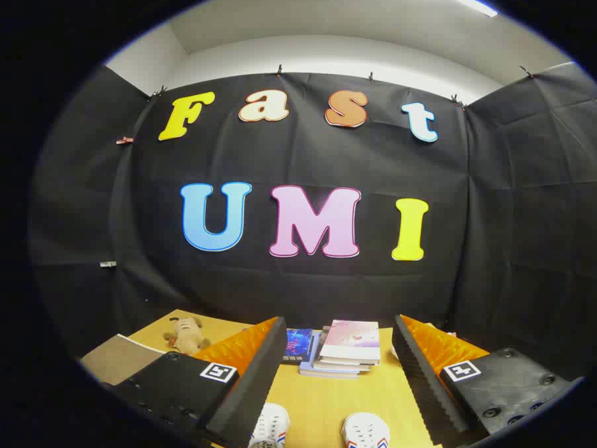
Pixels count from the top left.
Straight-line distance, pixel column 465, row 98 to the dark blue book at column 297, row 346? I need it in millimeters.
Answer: 1612 mm
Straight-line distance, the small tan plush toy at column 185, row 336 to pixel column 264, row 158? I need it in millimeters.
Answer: 829 mm
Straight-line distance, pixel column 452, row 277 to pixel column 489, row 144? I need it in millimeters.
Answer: 777 mm
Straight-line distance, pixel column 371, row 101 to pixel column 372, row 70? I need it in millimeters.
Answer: 291 mm
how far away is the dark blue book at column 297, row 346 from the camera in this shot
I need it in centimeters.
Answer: 54.3 cm
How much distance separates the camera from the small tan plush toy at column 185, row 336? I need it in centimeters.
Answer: 55.7 cm
